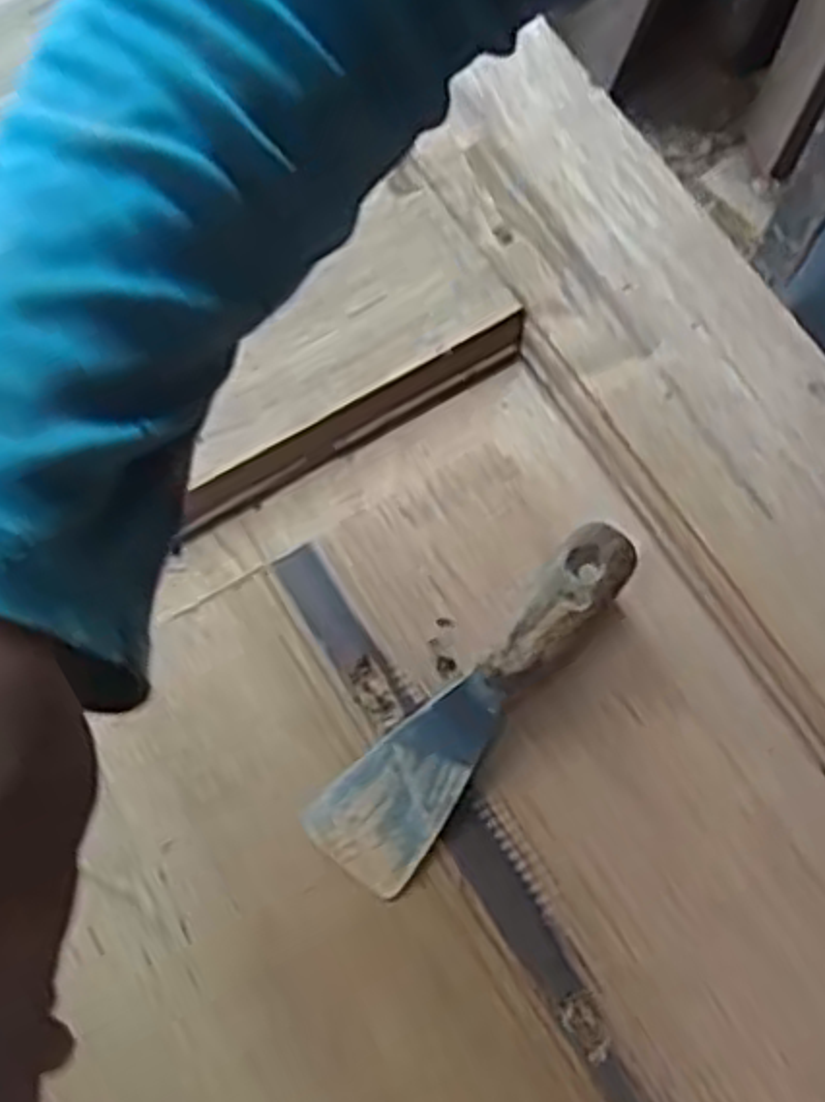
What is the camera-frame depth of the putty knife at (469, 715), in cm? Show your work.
Edge pixels: (637, 559), (339, 867)
Real size across the line of sight ≈ 16.4 cm
Size in pixels = √((637 - 339)² + (867 - 559)²) = 429 px
Focal length ≈ 1110 px
Depth = focal length · real size / size in pixels = 1110 · 16.4 / 429 = 42.4 cm
